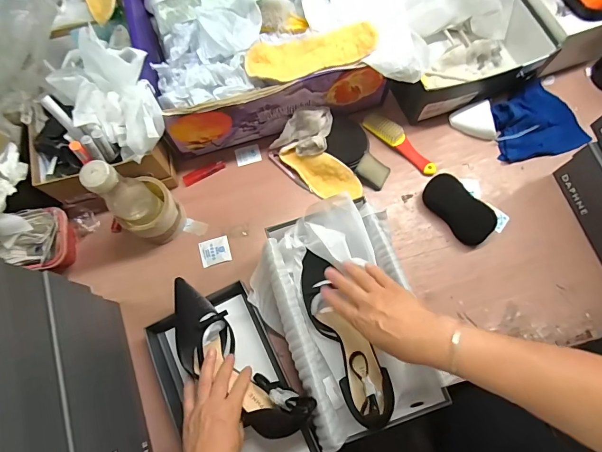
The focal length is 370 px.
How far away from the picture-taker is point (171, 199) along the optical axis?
584 mm

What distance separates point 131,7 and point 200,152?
0.253 metres

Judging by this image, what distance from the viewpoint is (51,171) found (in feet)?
1.916

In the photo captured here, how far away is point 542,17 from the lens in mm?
632

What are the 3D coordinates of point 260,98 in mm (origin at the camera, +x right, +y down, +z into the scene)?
(-62, -192, 553)

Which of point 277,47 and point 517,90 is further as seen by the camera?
point 517,90

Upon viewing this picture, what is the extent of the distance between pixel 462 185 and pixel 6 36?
0.750 meters

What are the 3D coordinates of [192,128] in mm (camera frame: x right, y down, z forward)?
(-179, -161, 604)

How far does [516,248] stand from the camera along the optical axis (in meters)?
0.612

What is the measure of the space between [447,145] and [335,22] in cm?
29.4

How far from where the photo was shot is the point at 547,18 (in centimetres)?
62.7

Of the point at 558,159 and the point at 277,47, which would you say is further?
the point at 558,159

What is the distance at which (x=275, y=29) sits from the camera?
592 mm

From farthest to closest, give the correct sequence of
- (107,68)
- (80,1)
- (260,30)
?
(80,1)
(260,30)
(107,68)

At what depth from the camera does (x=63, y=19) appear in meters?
0.632

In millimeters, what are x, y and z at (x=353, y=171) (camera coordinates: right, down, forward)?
(91, -94, 633)

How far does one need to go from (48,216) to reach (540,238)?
80.7 cm

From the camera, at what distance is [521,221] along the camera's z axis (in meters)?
0.627

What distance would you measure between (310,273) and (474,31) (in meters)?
0.561

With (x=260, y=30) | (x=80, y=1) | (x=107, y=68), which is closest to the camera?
(x=107, y=68)

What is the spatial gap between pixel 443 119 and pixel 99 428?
0.704 meters

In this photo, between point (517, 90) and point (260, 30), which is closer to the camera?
point (260, 30)

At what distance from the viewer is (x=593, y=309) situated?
0.576 meters
